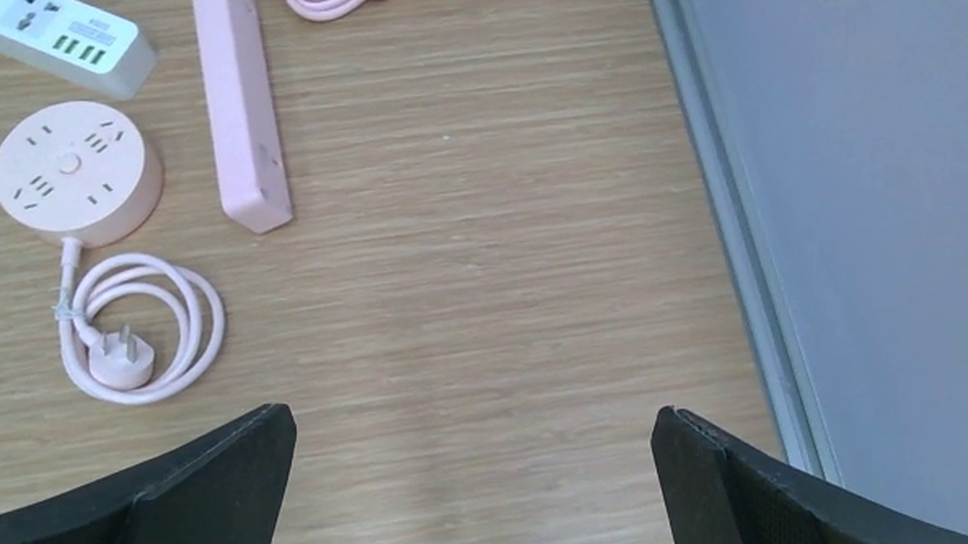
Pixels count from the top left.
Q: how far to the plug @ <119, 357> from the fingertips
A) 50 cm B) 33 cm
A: B)
